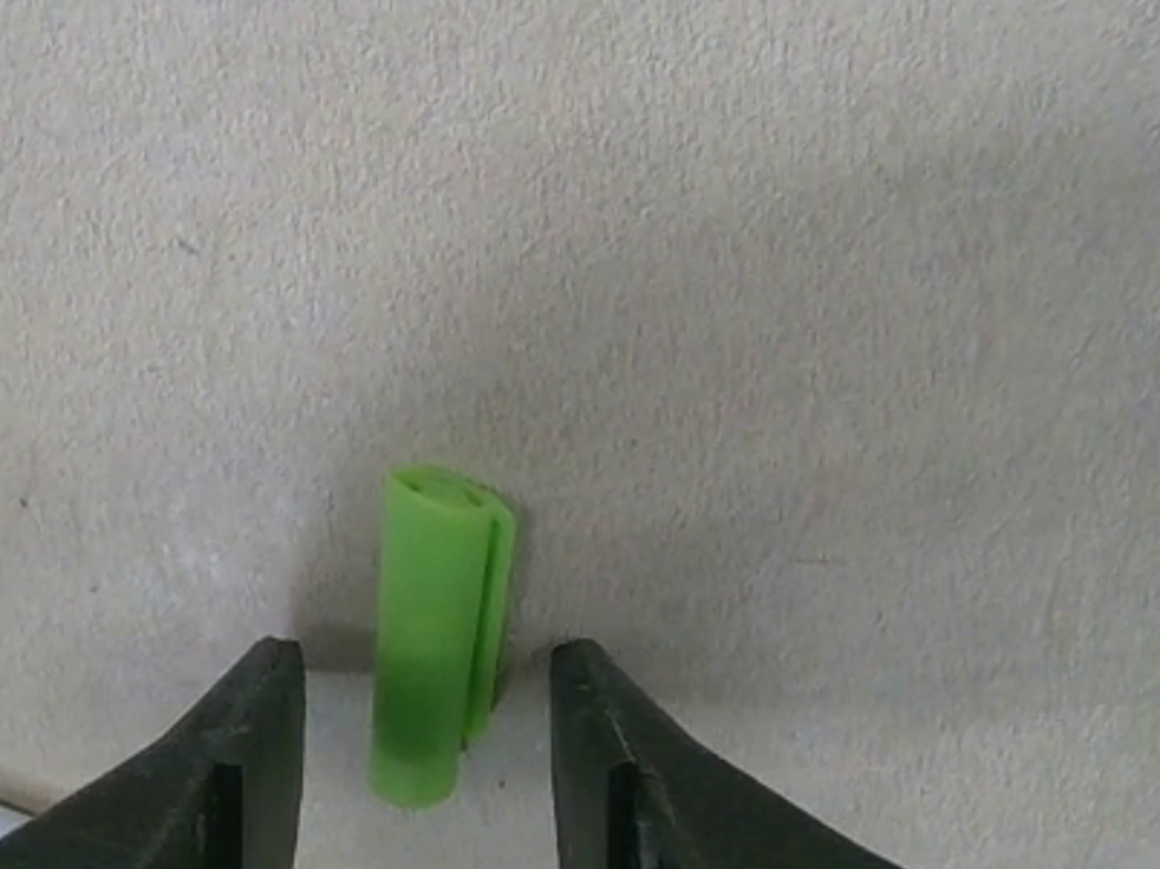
the green cap at (445, 518) grip opening: 14 mm
